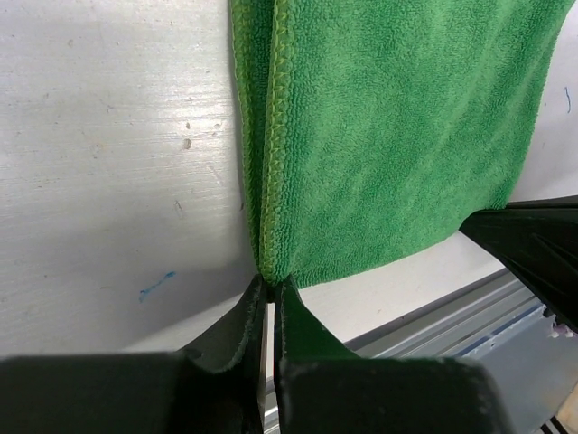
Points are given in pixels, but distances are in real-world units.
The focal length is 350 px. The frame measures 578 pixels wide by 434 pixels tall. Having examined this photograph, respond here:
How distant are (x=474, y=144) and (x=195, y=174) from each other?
0.453ft

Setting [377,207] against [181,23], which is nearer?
[181,23]

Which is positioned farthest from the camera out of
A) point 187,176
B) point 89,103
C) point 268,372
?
point 187,176

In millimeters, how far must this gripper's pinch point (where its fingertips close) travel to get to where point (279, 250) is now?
20

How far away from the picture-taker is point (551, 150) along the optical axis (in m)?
0.237

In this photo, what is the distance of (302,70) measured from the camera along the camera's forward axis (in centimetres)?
10.8

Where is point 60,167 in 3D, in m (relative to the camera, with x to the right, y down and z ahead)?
(-0.064, -0.014, 0.096)

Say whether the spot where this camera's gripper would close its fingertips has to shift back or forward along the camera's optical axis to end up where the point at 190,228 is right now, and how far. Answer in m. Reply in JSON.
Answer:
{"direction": "back", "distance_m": 0.024}

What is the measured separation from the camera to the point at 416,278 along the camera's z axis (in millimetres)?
221

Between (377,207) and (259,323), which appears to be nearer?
(259,323)

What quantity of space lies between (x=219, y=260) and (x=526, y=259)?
161mm

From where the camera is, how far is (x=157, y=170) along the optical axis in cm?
10.9

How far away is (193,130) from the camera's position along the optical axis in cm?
11.0

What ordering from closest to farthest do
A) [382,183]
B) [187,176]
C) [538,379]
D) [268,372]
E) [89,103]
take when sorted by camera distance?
1. [268,372]
2. [89,103]
3. [187,176]
4. [382,183]
5. [538,379]

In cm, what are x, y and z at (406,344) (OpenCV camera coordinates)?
(8.1, 8.9, 25.2)

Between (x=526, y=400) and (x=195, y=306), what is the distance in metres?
0.632

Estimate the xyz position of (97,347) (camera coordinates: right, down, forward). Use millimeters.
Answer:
(-72, 46, 127)

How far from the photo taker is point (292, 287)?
125 millimetres

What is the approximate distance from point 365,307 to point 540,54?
156 millimetres

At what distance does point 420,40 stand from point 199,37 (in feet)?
0.258

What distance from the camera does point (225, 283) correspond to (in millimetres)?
144

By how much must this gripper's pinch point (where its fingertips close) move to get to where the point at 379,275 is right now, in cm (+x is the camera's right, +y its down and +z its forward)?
(5.6, 0.7, 5.0)

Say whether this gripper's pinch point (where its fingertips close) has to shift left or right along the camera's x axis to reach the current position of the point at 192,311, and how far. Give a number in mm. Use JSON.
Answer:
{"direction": "left", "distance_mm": 33}

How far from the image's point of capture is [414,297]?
23.2 cm

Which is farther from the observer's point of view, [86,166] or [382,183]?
[382,183]

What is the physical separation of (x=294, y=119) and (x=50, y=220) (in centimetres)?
7.9

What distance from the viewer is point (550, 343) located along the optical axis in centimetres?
46.6
